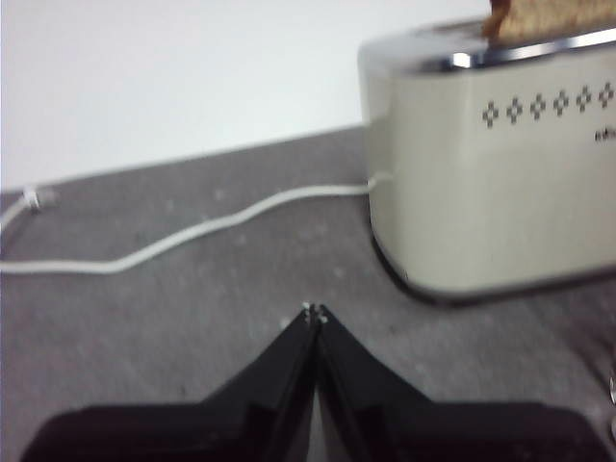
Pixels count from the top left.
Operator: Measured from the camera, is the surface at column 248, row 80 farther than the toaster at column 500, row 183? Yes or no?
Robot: Yes
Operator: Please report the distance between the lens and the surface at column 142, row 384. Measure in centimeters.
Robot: Approx. 30.4 centimeters
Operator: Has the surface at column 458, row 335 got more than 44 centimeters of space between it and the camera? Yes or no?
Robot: No
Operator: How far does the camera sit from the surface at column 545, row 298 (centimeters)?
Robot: Approx. 31.7 centimeters
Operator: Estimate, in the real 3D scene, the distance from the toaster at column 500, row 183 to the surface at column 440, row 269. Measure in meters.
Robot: Approx. 0.070 meters
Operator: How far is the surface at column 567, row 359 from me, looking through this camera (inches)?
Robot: Approx. 10.6 inches
